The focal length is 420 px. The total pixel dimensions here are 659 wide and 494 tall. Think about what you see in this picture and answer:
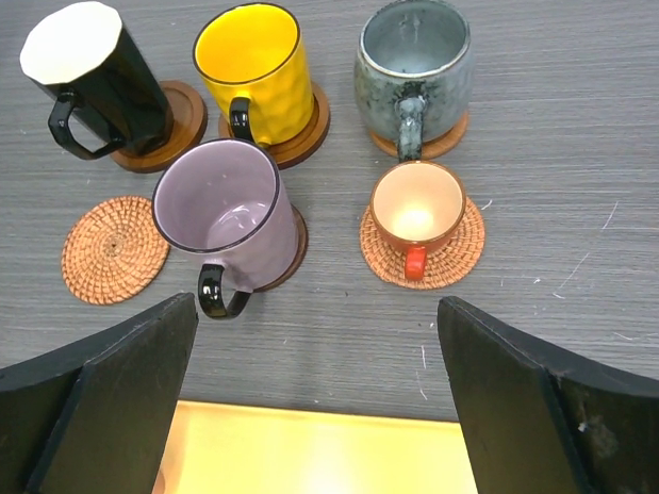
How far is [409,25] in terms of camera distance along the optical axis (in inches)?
12.82

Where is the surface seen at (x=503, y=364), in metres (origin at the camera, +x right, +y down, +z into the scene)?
(0.040, 0.027, 0.096)

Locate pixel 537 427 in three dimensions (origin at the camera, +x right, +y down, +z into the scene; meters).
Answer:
(0.041, 0.035, 0.081)

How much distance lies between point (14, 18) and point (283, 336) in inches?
22.70

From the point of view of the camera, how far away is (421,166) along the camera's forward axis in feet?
0.98

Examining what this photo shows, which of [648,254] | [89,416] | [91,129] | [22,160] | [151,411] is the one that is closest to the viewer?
[89,416]

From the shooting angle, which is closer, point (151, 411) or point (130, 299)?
point (151, 411)

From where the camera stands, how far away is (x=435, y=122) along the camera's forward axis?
1.064 ft

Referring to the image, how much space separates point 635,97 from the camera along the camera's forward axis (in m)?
0.37

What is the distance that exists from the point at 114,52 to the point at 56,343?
245 millimetres

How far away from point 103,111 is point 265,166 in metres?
0.15

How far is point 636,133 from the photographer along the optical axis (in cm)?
35.5

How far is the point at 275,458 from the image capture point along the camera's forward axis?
29.2 centimetres

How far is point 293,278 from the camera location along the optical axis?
0.35 m

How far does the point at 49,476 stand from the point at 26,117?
0.53m

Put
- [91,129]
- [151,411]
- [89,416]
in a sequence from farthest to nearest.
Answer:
[91,129], [151,411], [89,416]

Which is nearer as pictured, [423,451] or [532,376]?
[532,376]

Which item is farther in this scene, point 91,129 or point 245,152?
point 91,129

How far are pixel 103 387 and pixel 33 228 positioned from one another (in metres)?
0.41

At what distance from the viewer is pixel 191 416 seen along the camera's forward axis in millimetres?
309

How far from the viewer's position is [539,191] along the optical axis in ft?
1.14

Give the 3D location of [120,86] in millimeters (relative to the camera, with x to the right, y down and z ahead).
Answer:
(-168, -129, 332)

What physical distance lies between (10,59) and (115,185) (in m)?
0.28
